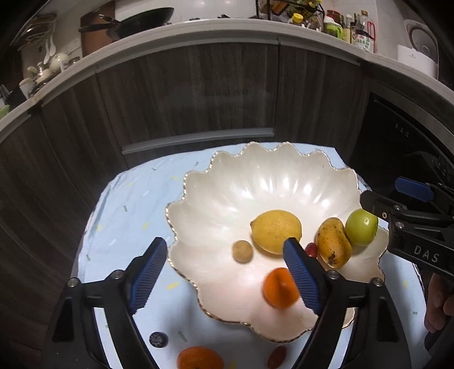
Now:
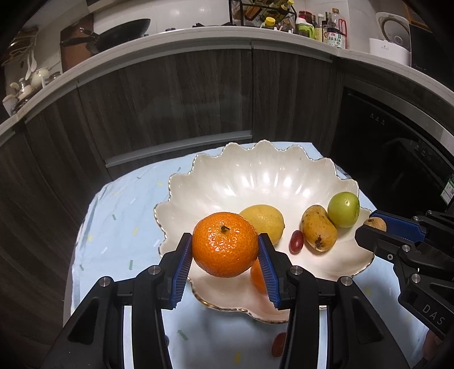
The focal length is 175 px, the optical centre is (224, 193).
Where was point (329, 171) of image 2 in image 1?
[351, 182]
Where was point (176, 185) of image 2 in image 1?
[192, 184]
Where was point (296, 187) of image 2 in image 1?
[315, 195]
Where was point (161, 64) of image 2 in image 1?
[183, 53]
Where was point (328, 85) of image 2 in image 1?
[354, 89]
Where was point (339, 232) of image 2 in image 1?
[354, 250]
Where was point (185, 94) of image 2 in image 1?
[207, 86]
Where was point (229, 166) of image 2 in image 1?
[248, 167]
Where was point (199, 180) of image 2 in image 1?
[216, 179]
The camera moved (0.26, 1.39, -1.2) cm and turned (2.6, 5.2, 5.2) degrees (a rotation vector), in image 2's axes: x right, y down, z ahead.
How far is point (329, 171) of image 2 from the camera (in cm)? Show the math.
Same point in image 1: (351, 182)
Lens distortion: too large to triangulate
Depth by eye ≈ 24.8 cm
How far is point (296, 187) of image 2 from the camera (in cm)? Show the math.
Same point in image 1: (315, 195)
Lens distortion: too large to triangulate
Depth by eye ≈ 28.5 cm
